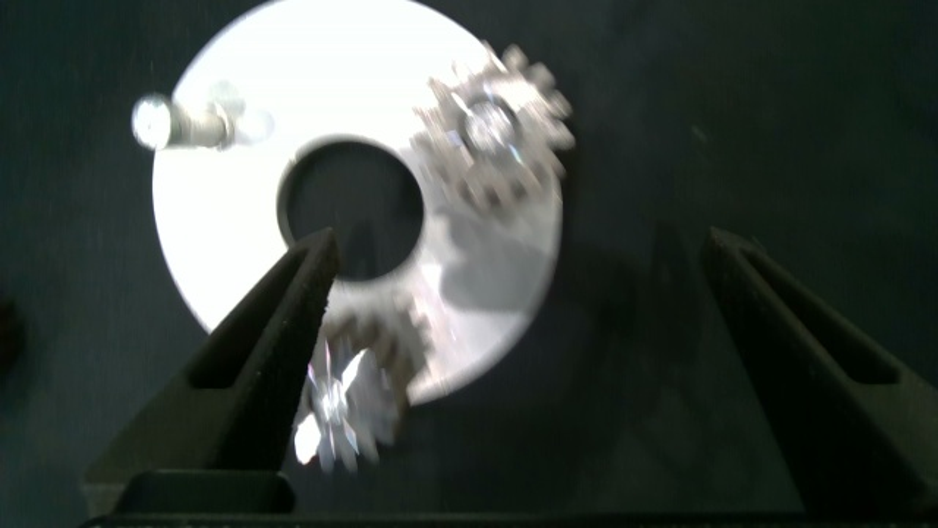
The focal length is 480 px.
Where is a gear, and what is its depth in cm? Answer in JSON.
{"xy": [490, 141], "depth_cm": 13.2}
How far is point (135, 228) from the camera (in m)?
0.171
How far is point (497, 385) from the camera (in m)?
0.175
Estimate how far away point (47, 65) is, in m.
0.160
